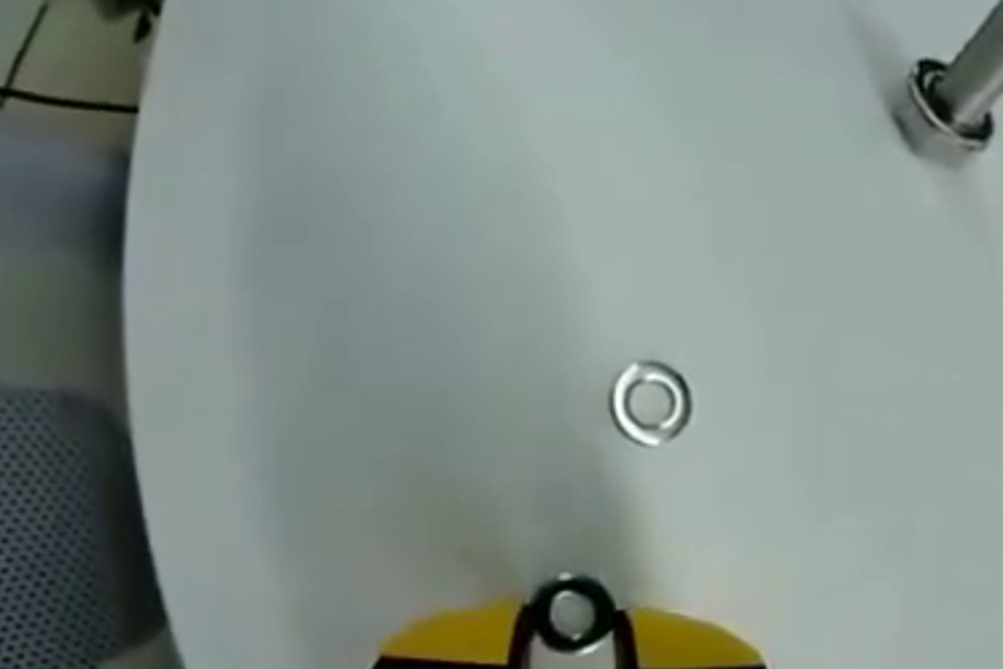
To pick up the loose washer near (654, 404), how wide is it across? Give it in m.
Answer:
0.020 metres
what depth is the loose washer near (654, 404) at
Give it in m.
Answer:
0.131 metres
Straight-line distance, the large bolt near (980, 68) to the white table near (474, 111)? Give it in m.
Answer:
0.150 metres
